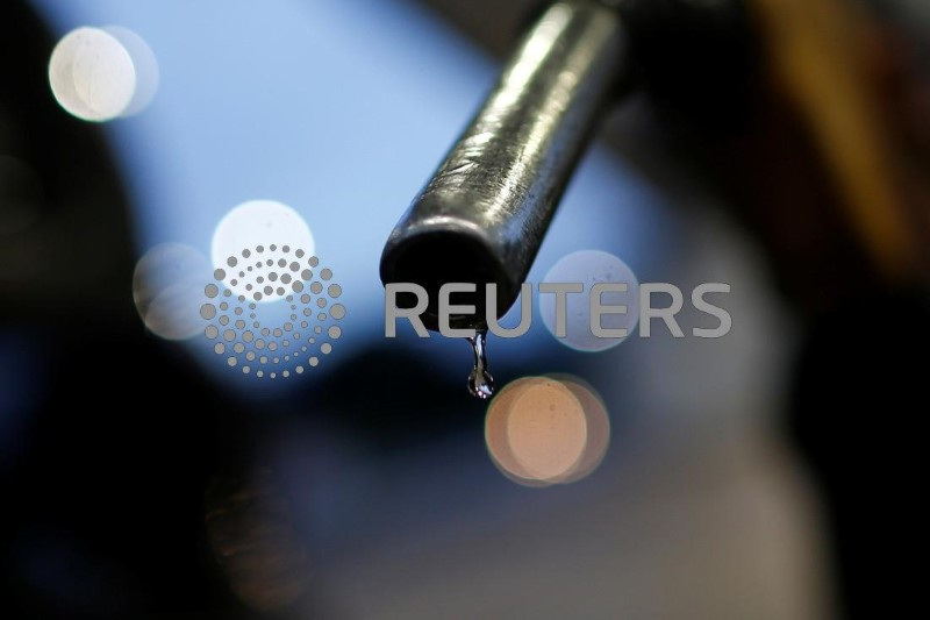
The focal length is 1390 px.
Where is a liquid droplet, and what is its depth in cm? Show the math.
Position in the image: (480, 368)
Opposite edges: (478, 330), (481, 399)
Size in pixels = √((481 − 478)² + (399 − 330)²) = 69 px
True size ≈ 1.1 cm
Distance from the camera = focal length × true size / size in pixels = 1390 × 1.1 / 69 = 22.2 cm
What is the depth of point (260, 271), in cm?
26.7
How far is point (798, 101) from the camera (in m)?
0.327
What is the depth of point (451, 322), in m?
0.199
